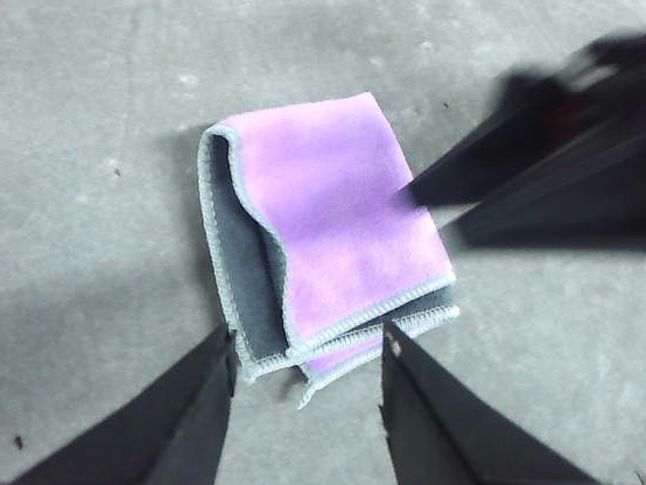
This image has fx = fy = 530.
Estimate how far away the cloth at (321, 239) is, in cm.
26.6
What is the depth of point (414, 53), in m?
0.37
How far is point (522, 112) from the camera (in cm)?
19.5
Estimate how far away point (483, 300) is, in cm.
31.6
